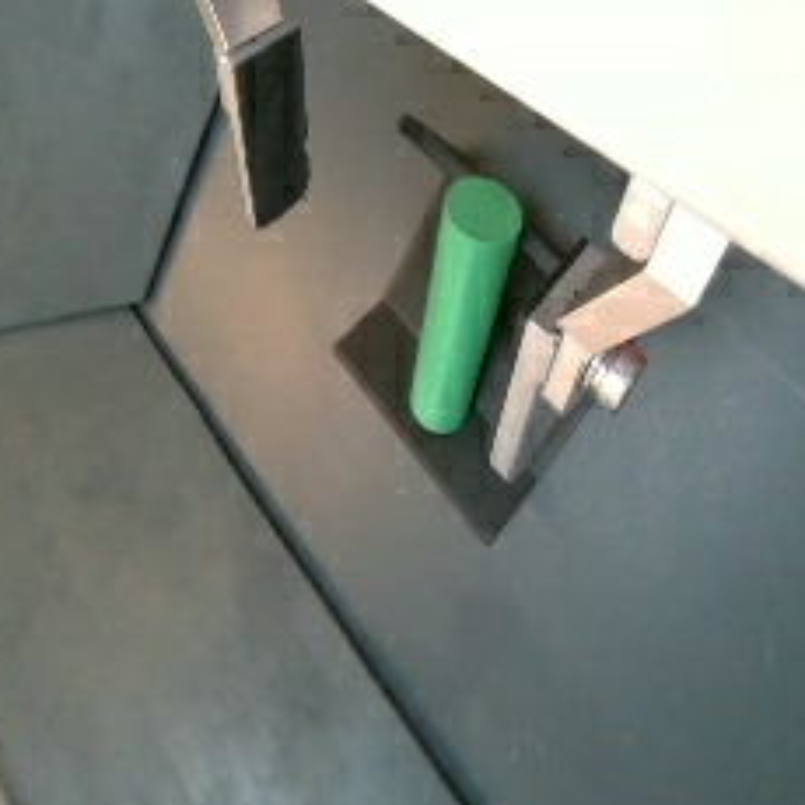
How broad is the smooth green cylindrical peg in cm? Use a full sentence.
=> The span of the smooth green cylindrical peg from edge to edge is 2.9 centimeters.
Give me the range from the camera to the smooth green cylindrical peg. In cm, please. Use a full sentence.
=> The range from the camera to the smooth green cylindrical peg is 21.9 centimeters.
